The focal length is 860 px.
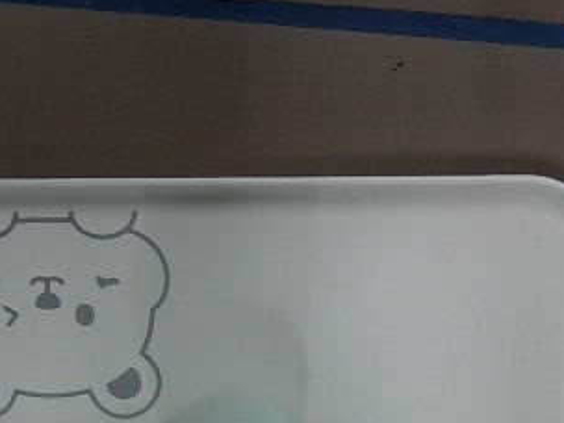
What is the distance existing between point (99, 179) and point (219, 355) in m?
0.089

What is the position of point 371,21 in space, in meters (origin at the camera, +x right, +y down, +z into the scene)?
(0.037, -0.077, 0.355)

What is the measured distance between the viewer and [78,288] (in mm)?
370

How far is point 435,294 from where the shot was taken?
357mm

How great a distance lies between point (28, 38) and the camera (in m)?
0.366

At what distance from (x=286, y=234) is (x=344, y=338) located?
51 millimetres

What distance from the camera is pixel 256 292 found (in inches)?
14.32

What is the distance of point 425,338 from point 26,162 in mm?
182

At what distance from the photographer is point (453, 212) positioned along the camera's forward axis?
0.355 metres

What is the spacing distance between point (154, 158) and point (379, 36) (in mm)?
105

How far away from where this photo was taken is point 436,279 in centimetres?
35.7

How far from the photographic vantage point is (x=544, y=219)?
351mm

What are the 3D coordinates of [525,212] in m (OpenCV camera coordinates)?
(0.102, 0.000, 0.351)

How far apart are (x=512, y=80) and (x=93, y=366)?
0.214 metres

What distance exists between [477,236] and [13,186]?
19.4cm

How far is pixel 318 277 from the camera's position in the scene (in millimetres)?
361

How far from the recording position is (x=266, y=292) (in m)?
0.364

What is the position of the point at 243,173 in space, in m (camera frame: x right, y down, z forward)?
(-0.016, -0.016, 0.362)
